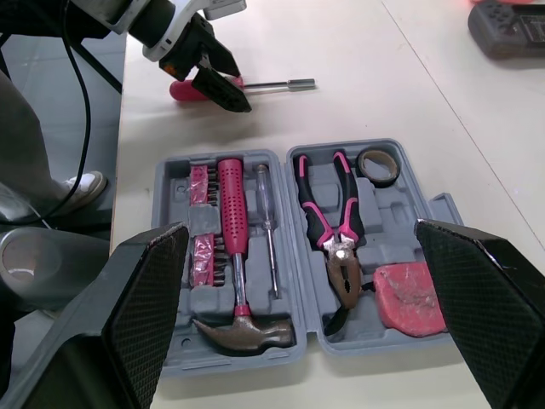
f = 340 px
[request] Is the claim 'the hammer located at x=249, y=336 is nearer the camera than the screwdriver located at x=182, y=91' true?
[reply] yes
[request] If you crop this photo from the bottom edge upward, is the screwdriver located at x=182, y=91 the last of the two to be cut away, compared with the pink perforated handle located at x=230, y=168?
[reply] yes
